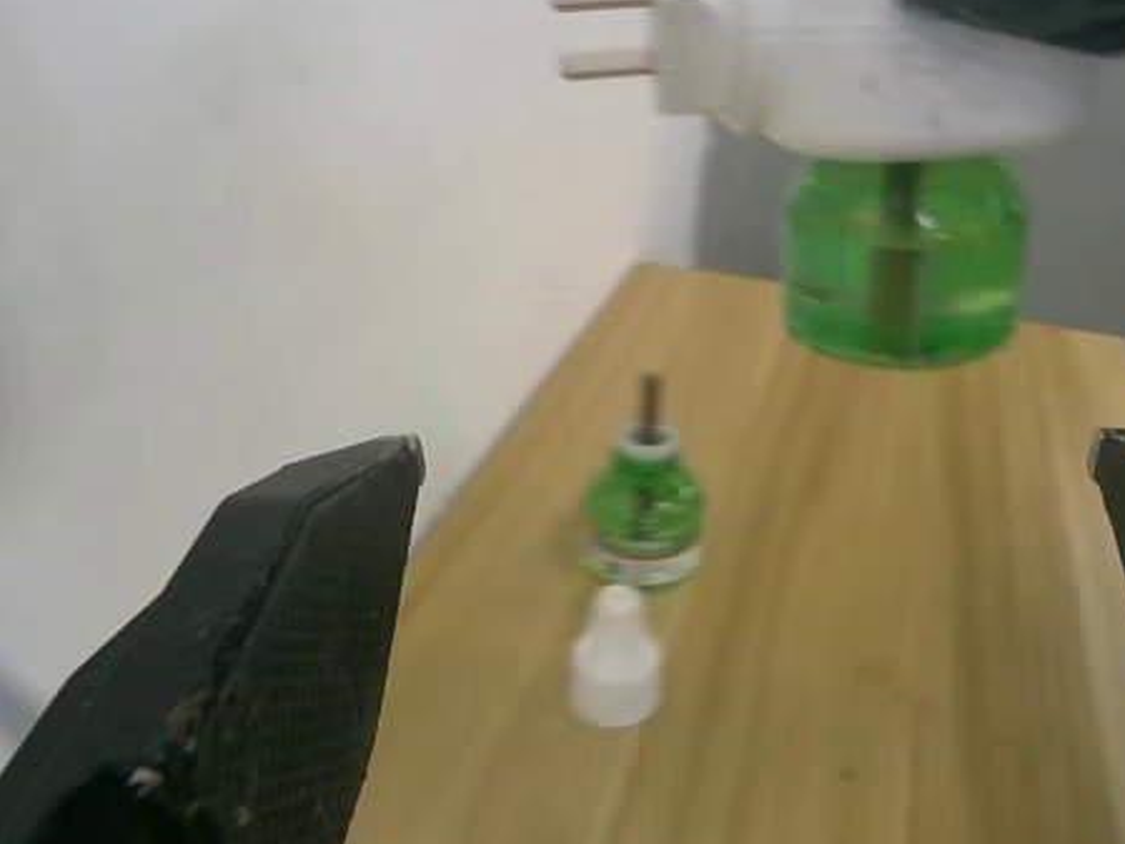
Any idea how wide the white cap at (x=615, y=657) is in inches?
1
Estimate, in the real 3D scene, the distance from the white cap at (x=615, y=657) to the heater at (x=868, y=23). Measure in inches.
8
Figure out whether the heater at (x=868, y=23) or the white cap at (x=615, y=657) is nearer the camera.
heater
